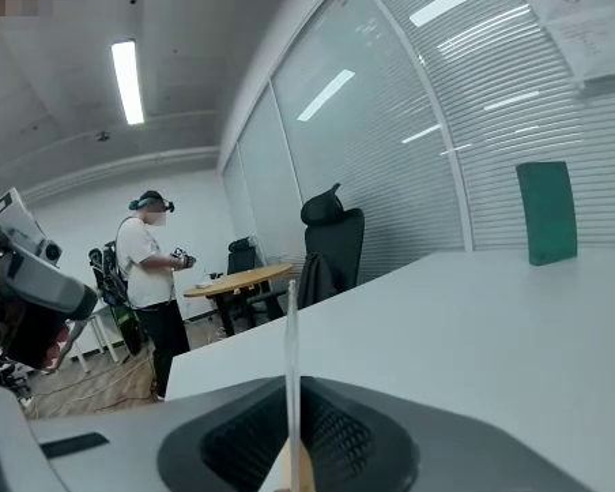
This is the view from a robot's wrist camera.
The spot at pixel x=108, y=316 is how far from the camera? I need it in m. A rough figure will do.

I'd say 2.55 meters.

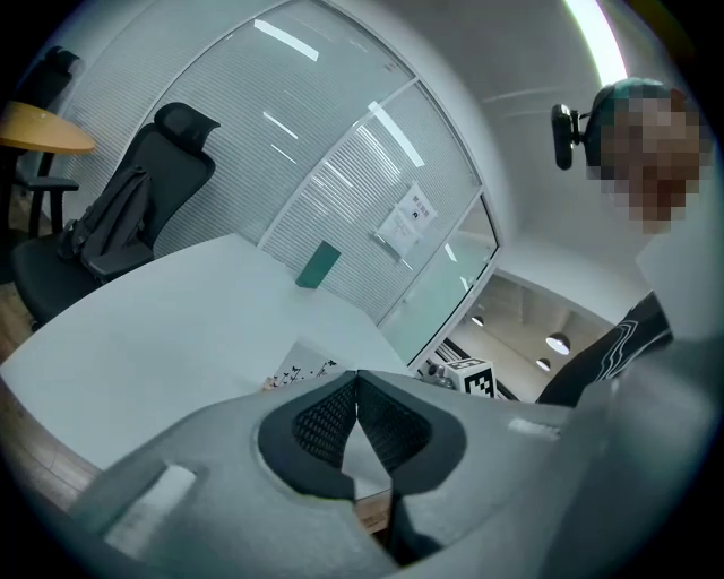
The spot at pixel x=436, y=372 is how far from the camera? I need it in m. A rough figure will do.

I'd say 0.24 meters.

